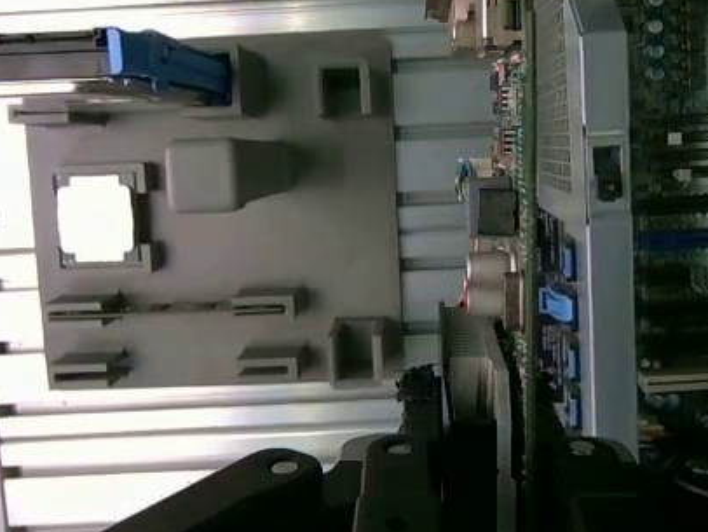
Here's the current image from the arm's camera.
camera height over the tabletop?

41.0 centimeters

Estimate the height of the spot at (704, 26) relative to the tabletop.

1.5 centimeters

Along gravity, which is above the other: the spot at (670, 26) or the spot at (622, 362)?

The spot at (622, 362)

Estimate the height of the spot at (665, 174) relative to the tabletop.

1.6 centimeters

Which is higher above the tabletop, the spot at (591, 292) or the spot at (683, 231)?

The spot at (591, 292)

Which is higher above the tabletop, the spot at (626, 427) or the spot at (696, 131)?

The spot at (626, 427)

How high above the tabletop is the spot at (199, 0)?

0.0 centimeters

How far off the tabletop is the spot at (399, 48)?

0.0 centimeters

